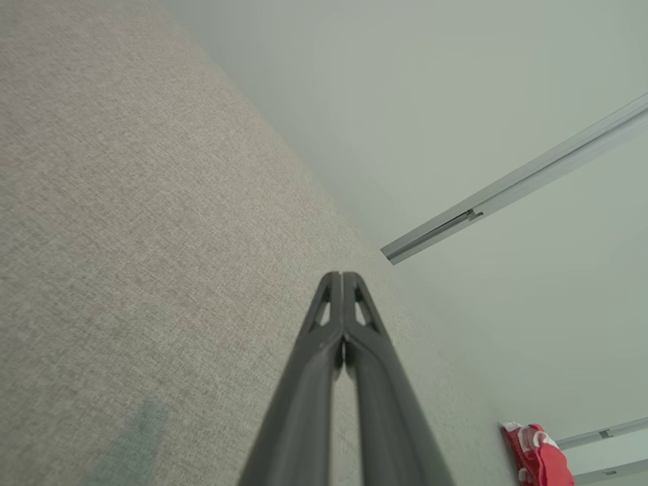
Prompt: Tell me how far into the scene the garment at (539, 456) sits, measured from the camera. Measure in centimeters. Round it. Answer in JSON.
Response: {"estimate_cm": 42}

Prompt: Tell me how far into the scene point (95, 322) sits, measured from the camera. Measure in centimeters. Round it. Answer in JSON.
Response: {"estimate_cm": 15}

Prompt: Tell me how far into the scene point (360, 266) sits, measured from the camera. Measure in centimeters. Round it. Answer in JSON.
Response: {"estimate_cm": 39}

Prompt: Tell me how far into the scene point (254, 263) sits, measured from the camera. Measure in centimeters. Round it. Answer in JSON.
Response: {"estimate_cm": 25}

